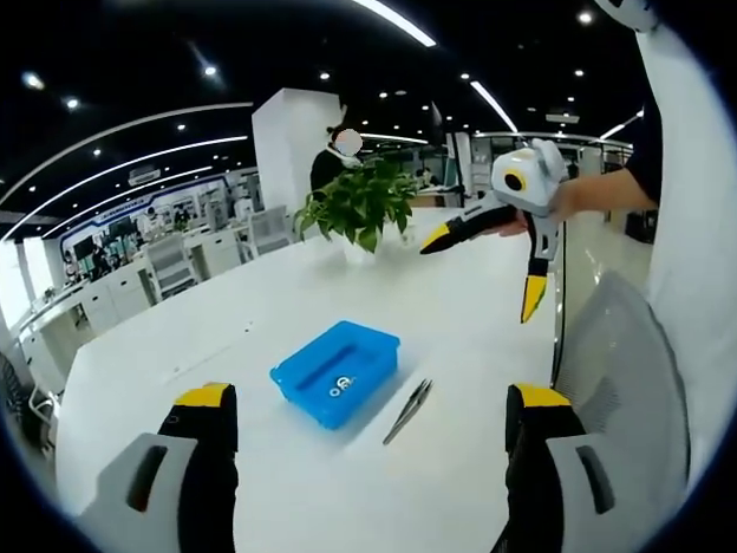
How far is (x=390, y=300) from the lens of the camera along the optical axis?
23.12 inches

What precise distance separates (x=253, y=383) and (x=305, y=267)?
57.4 cm

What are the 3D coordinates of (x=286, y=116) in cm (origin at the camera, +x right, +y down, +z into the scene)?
(-112.5, -218.4, 276.8)

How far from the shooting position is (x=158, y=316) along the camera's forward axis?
0.649 meters

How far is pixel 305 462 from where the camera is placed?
230 millimetres

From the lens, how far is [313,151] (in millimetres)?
3205

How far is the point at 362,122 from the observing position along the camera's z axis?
464.0 cm

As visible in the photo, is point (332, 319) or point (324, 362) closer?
point (324, 362)

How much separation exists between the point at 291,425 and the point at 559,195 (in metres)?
0.458

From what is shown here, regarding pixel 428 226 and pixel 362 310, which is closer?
pixel 362 310

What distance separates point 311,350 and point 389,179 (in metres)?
0.569

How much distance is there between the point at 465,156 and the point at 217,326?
6.041 meters

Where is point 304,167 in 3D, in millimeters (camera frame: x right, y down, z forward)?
(-894, -1514, 3150)

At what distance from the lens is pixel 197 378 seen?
37.1cm

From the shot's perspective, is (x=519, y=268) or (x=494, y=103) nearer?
(x=519, y=268)

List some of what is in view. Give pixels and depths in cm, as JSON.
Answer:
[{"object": "tweezers", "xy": [409, 408], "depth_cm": 29.8}, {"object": "container", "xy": [336, 372], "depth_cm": 38.0}]

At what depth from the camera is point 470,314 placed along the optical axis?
480mm

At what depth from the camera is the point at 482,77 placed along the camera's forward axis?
2.784 meters
